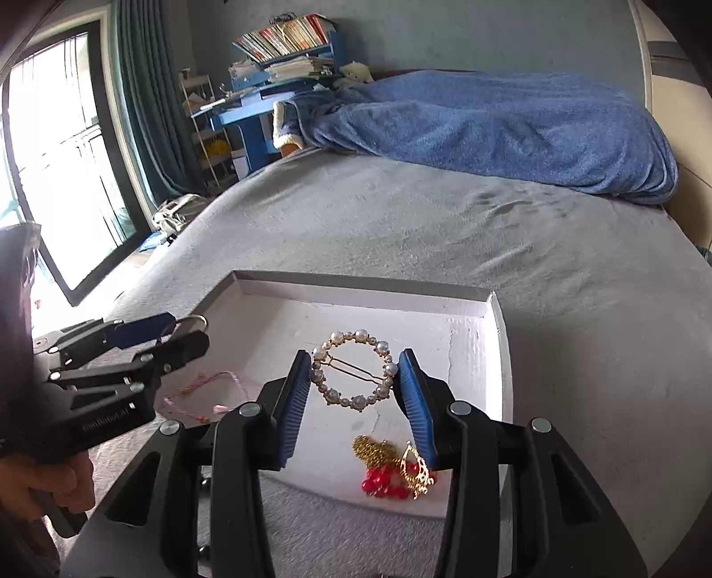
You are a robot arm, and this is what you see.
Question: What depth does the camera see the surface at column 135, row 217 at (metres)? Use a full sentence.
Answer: The depth of the surface at column 135, row 217 is 1.499 m.

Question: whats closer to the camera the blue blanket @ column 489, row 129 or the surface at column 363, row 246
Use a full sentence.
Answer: Of the blue blanket @ column 489, row 129 and the surface at column 363, row 246, the shallower in depth is the surface at column 363, row 246.

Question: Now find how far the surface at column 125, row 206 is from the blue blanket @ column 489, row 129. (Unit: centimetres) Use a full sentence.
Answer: The Euclidean distance from the blue blanket @ column 489, row 129 to the surface at column 125, row 206 measures 217.7 cm.

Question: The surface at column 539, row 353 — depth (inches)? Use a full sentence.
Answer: The estimated depth of the surface at column 539, row 353 from the camera is 8.2 in.

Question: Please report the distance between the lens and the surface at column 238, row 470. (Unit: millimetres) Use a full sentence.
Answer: Seen from the camera, the surface at column 238, row 470 lies at a depth of 50 mm.

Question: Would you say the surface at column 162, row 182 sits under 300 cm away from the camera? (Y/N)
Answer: Y

